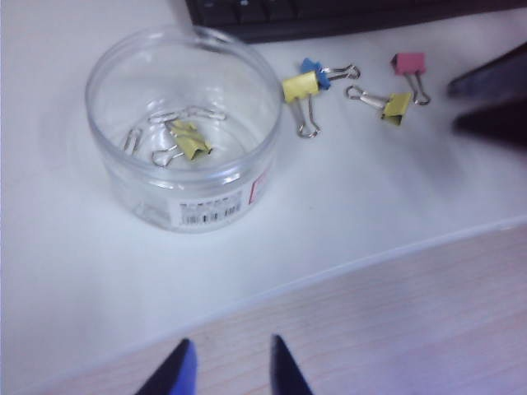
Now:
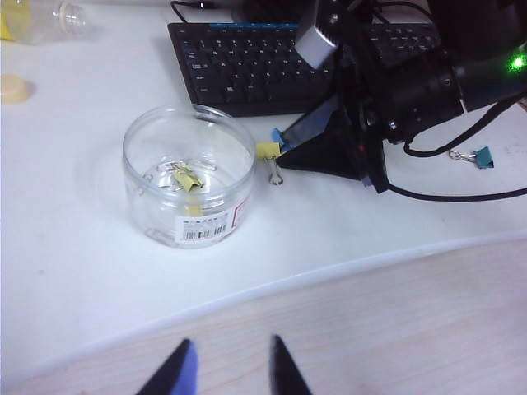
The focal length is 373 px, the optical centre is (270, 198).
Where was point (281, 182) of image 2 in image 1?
[316, 132]
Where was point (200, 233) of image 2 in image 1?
[205, 216]
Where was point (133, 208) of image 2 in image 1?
[114, 182]
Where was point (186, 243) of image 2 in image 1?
[188, 228]
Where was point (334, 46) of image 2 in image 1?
moved
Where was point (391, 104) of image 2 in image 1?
moved
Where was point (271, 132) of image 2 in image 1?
[303, 63]
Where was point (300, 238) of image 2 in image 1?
[342, 213]
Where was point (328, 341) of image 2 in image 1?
[372, 338]
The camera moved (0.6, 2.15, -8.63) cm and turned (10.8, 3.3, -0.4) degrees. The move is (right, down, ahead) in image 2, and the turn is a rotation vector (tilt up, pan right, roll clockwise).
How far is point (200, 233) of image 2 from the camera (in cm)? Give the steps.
Match in image 1: (205, 216)
Lens distortion: small
Corrected for the turn = (205, 216) rotated by (-10.8, -3.3, 0.4) degrees = (180, 288)
Parallax in y = 288 − 233 = 55 px
Pixels from centre = 288 − 198 = 90 px
Depth = (focal length × move down − pixels from centre × move ahead) ÷ parallax = (373 × 2.15 − 90 × (-8.63)) ÷ 55 = (801.95 − (-776.7)) ÷ 55 = 1578.65 ÷ 55 = 28.7 cm
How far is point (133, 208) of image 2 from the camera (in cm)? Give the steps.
Match in image 1: (114, 182)
Lens distortion: small
Corrected for the turn = (114, 182) rotated by (-10.8, -3.3, 0.4) degrees = (86, 252)
Parallax in x = 86 − 133 = -47 px
Pixels from centre = 86 − 270 = -184 px
Depth = (focal length × move right − pixels from centre × move ahead) ÷ parallax = (373 × 0.6 − (-184) × (-8.63)) ÷ (-47) = (223.8 − 1587.92) ÷ (-47) = -1364.12 ÷ (-47) = 29.0 cm
